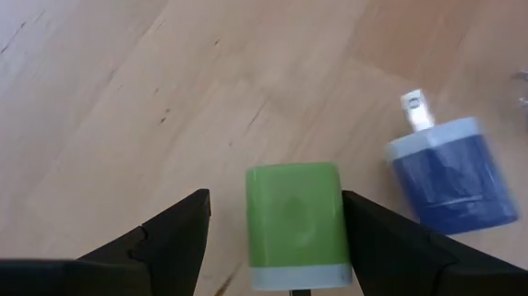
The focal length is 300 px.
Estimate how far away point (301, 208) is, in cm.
9.1
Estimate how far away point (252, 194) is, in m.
0.095
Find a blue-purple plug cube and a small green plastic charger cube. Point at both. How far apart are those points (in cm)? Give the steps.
Blue-purple plug cube: at (450, 170), depth ≈ 9.7 cm
Small green plastic charger cube: at (296, 223), depth ≈ 9.0 cm
Gap across the image ≈ 5.4 cm
Depth gap = 9.7 - 9.0 = 0.7 cm
Total distance = √(gap across the image² + depth gap²) = √(5.4² + 0.7²) = 5.4 cm
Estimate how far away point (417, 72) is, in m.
0.138
